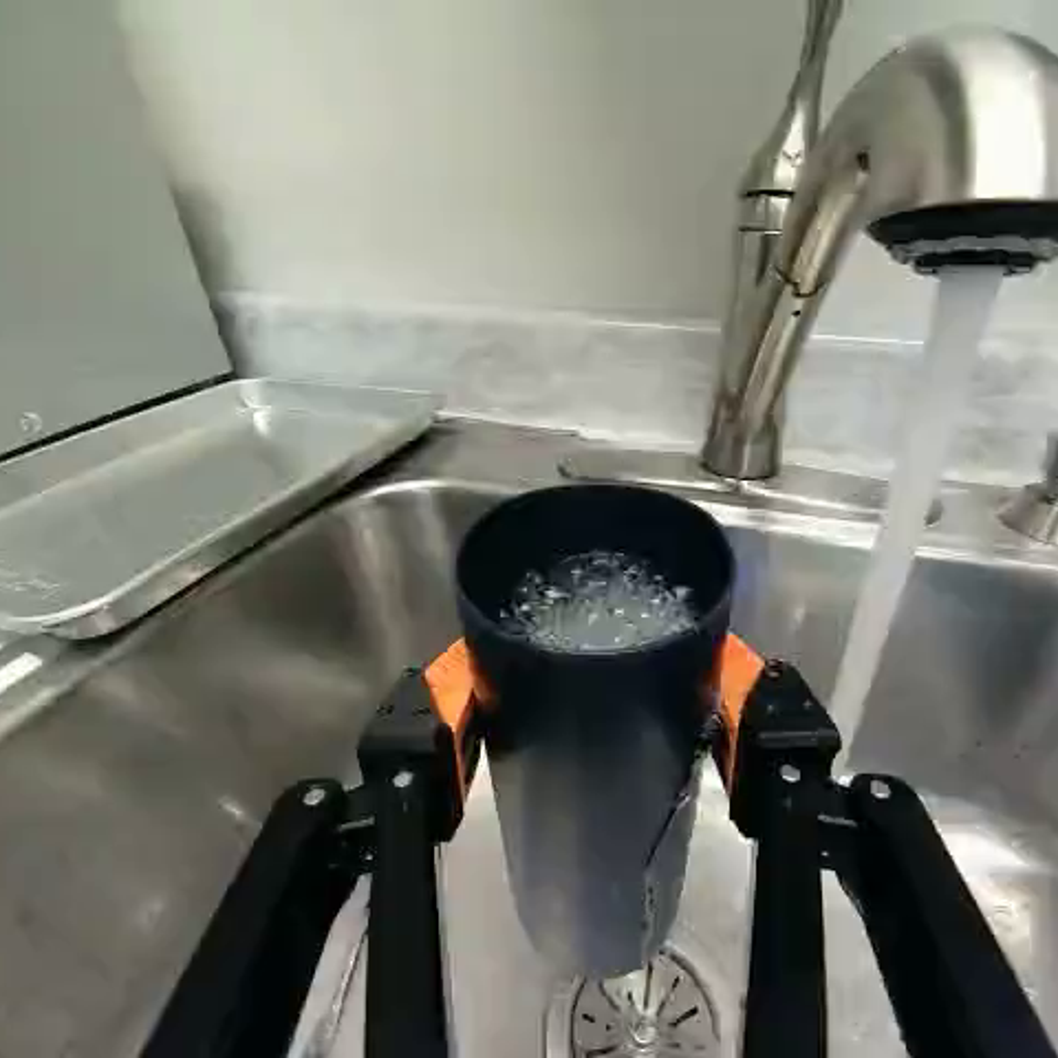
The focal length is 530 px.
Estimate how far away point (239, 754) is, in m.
0.31
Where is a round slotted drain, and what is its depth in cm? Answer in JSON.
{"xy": [651, 1012], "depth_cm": 30.3}
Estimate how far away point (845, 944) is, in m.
0.32
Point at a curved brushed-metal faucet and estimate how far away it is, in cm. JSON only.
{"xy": [964, 153], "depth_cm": 10.9}
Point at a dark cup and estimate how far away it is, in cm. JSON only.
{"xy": [602, 893], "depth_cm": 14.2}
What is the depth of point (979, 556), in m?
0.31
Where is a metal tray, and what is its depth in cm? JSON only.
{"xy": [69, 538], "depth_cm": 32.2}
